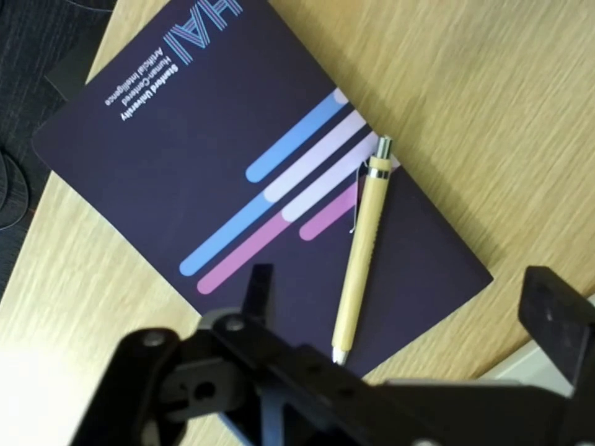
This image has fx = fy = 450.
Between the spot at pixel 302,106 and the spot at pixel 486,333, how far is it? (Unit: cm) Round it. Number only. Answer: 17
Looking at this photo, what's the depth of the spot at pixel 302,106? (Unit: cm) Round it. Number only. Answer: 23
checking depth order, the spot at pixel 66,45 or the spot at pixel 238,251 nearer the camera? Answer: spot at pixel 238,251
